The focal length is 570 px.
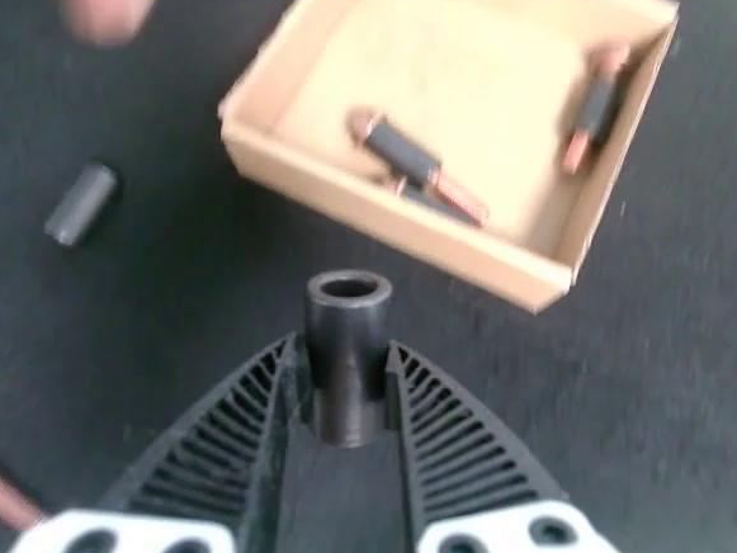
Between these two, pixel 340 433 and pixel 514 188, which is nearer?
pixel 340 433

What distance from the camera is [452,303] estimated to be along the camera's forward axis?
254mm

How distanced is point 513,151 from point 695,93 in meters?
0.11

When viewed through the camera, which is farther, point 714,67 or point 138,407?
point 714,67

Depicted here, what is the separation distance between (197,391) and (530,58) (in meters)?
0.23

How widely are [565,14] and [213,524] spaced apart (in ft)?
0.96

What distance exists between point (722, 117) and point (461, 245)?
6.98 inches

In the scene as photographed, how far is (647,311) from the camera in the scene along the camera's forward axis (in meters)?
0.26

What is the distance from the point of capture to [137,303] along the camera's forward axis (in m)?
0.25

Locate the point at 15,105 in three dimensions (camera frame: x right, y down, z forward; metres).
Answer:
(-0.167, -0.081, 0.274)

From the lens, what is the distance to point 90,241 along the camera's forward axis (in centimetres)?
25.6

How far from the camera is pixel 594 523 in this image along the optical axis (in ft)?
0.74

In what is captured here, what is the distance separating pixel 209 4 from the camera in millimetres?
298

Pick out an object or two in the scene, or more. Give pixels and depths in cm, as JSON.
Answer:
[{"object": "black sleeve", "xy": [348, 355], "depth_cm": 12.3}, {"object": "loose sleeve", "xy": [81, 202], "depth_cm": 25.2}]

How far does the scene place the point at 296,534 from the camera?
22.4 centimetres

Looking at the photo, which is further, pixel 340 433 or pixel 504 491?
pixel 340 433

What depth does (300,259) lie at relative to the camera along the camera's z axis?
0.26 m

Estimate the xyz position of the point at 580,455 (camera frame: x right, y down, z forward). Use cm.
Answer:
(8.7, 7.3, 23.4)
